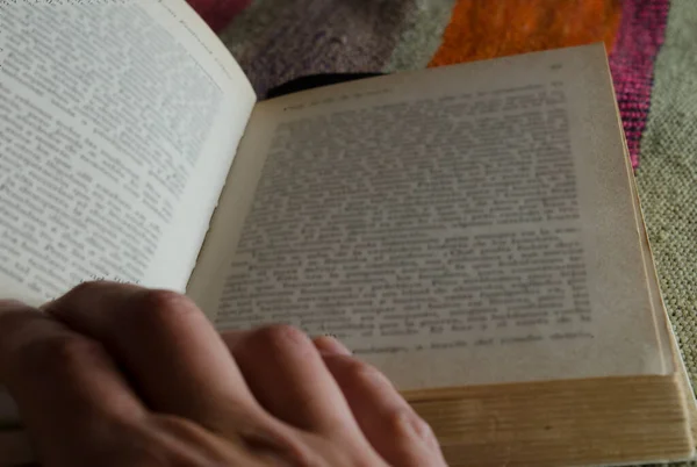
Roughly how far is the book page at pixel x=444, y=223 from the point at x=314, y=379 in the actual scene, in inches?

3.8

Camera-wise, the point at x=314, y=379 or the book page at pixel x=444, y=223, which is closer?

point at x=314, y=379

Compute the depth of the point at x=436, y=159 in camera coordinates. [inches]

11.9

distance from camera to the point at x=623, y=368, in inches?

9.4

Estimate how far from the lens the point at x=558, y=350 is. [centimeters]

24.5

